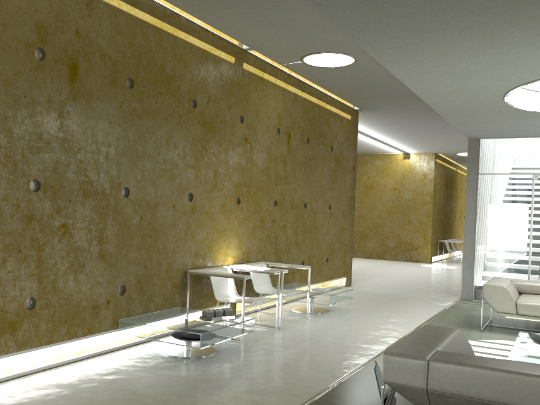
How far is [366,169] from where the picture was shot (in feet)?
58.3

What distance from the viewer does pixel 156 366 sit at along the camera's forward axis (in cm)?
462

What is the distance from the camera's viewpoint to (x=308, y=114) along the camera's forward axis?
28.5ft

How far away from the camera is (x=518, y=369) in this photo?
2.82 m

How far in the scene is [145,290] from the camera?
539cm

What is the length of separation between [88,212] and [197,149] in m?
1.71

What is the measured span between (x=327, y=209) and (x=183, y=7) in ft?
15.6

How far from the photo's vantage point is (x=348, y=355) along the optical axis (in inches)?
208

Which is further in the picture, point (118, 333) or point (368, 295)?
point (368, 295)

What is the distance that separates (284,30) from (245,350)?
11.2 feet

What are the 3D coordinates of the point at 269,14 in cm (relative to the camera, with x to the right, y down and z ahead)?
(0, -188, 566)

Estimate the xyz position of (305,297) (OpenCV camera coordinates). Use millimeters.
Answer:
(488, 1300, 7637)

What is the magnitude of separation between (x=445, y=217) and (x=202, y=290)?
549 inches

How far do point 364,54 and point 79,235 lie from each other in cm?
413

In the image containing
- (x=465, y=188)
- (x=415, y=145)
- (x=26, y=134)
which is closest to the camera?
(x=26, y=134)

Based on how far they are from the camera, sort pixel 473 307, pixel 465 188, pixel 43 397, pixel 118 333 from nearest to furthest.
pixel 43 397 < pixel 118 333 < pixel 473 307 < pixel 465 188

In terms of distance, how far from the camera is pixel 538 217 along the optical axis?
352 inches

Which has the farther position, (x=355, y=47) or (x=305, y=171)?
(x=305, y=171)

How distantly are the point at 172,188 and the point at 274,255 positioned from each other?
2.48m

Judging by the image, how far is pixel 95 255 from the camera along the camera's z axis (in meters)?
4.81

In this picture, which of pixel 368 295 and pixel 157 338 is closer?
pixel 157 338

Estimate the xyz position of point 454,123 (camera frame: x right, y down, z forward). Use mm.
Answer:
(2626, -1125, 8047)

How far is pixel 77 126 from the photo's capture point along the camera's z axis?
4.60 meters
